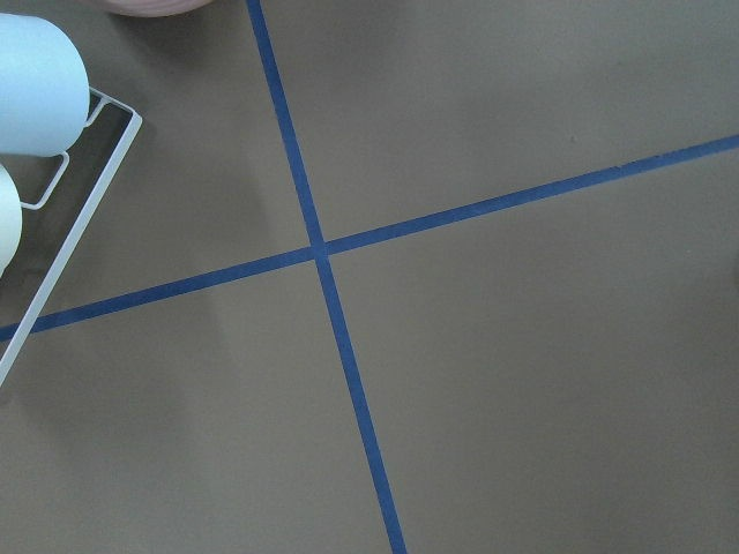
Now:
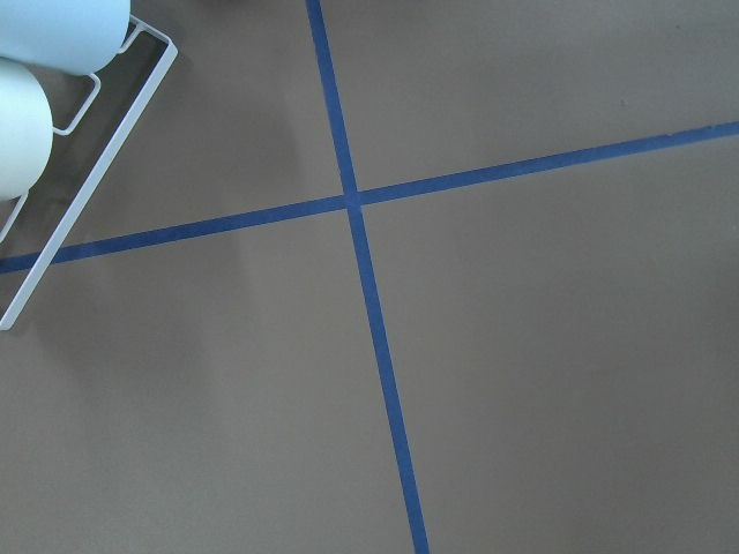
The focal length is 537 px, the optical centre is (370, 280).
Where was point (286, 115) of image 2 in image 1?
[251, 174]
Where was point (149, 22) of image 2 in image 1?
[112, 95]
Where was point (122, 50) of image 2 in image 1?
[89, 123]
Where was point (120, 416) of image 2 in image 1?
[106, 477]
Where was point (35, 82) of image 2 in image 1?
[1, 171]
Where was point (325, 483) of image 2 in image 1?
[310, 529]
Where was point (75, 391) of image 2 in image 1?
[60, 457]
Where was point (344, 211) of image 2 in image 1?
[312, 262]
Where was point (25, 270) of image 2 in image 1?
[6, 341]
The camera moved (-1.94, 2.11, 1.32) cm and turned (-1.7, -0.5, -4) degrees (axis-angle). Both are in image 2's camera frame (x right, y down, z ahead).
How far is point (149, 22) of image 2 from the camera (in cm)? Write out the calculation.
In image 1: (112, 95)
Lens distortion: small
Corrected for the turn = (112, 95) rotated by (1.7, 0.5, 4) degrees = (129, 60)
Shift in y = 60 − 22 = 38 px
Pixels from centre = 60 − 280 = -220 px
Depth = (focal length × move down − pixels from centre × move ahead) ÷ shift = (537 × 2.11 − (-220) × 1.32) ÷ 38 = (1133.07 − (-290.4)) ÷ 38 = 1423.47 ÷ 38 = 37.5 cm
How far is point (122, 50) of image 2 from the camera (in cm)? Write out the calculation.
In image 1: (89, 123)
Lens distortion: small
Corrected for the turn = (89, 123) rotated by (1.7, 0.5, 4) degrees = (104, 87)
Shift in y = 87 − 50 = 37 px
Pixels from centre = 87 − 280 = -193 px
Depth = (focal length × move down − pixels from centre × move ahead) ÷ shift = (537 × 2.11 − (-193) × 1.32) ÷ 37 = (1133.07 − (-254.76)) ÷ 37 = 1387.83 ÷ 37 = 37.5 cm
